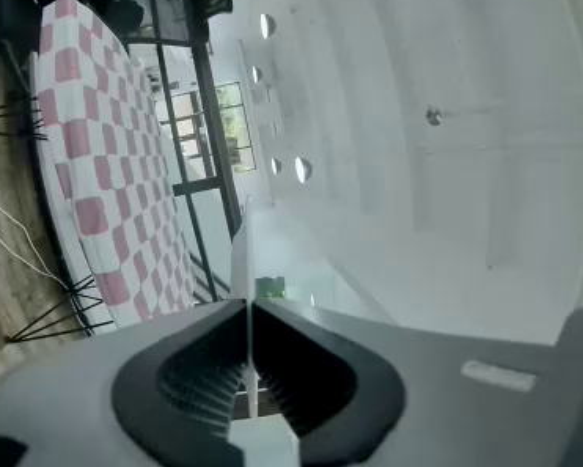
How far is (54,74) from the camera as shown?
30.4 centimetres

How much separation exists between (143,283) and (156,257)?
0.15 metres

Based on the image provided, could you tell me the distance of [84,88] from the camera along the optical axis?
1.215ft

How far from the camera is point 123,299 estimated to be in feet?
1.70

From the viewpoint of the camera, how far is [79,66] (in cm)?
34.1

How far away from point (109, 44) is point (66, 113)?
37.3cm

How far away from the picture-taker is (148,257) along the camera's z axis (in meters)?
0.69

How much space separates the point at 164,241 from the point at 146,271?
0.22 meters

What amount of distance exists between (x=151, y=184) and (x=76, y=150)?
0.42 meters

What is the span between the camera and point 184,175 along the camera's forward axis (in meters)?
1.15

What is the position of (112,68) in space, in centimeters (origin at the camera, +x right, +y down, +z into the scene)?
(-56.2, -52.2, 50.3)

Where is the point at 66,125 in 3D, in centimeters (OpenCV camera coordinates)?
(-51.9, -23.8, 35.9)

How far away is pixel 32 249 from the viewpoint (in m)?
0.82

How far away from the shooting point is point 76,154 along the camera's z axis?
1.271 ft

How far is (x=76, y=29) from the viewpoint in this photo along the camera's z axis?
11.83 inches

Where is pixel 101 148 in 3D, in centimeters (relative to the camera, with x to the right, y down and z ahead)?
(-48.7, -20.7, 46.1)
